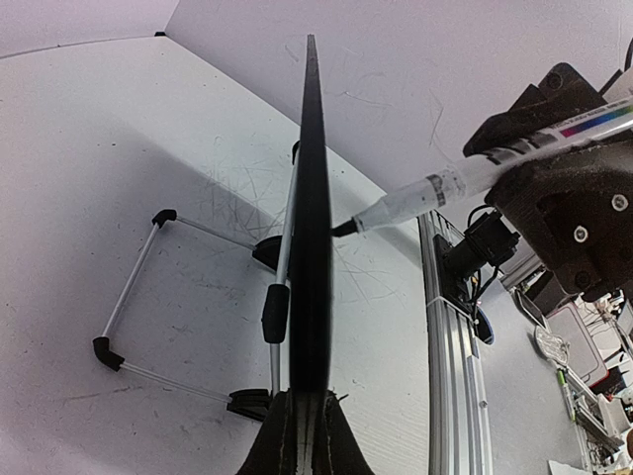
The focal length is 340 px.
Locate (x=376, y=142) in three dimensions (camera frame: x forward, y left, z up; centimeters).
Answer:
(68.7, -14.4, 18.9)

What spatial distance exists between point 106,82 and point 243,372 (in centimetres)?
42.9

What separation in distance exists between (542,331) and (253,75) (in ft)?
3.110

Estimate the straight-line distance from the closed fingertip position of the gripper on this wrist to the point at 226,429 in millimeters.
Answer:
152

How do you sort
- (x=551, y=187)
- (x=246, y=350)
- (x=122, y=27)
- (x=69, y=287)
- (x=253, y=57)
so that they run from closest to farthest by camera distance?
(x=551, y=187)
(x=69, y=287)
(x=246, y=350)
(x=122, y=27)
(x=253, y=57)

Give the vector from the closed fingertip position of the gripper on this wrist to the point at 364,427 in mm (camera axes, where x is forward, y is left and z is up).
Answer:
(175, -51, -127)

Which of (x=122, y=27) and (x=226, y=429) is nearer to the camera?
(x=226, y=429)

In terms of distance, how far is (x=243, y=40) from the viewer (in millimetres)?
646

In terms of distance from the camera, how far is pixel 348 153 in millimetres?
710

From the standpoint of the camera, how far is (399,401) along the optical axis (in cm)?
31.6

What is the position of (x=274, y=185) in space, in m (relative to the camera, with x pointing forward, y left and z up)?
(0.466, 0.047, 0.064)

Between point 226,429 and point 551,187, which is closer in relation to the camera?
point 551,187

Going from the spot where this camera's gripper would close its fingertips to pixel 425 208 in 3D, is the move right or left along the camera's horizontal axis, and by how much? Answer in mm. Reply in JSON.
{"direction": "right", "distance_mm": 32}

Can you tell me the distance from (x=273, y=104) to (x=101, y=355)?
0.625 metres

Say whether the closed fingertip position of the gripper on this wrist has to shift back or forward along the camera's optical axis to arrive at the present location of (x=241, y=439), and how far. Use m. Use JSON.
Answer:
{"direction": "forward", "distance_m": 0.111}

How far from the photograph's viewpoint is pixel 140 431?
6.64 inches

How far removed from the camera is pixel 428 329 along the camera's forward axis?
448mm

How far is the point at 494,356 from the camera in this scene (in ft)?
1.658

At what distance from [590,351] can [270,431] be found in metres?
1.333

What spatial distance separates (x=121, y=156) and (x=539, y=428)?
763mm

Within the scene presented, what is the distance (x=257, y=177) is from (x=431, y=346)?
331 mm

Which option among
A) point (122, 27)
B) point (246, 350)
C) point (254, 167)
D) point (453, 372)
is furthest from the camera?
point (122, 27)

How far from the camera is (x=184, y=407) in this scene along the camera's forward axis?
19.8 centimetres

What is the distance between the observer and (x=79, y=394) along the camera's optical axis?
16.0 cm

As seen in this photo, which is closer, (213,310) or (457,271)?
(213,310)

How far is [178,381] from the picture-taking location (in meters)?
0.209

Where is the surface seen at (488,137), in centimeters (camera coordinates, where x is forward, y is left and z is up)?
(9.2, -5.6, 2.9)
